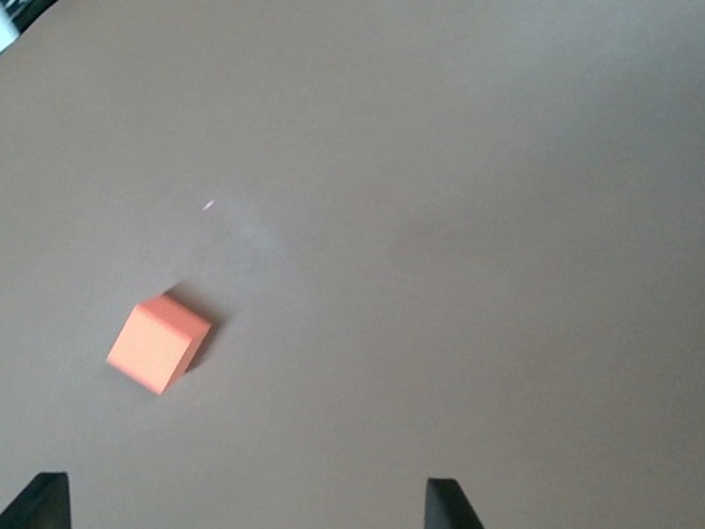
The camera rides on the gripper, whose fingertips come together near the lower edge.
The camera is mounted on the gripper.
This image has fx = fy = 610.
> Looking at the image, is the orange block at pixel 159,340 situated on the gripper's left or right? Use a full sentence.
To bring the tool in line with the orange block at pixel 159,340, nudge it left.
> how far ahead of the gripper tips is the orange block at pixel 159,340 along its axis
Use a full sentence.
The orange block at pixel 159,340 lies ahead of the gripper tips, along the gripper axis, by 0.373 metres.
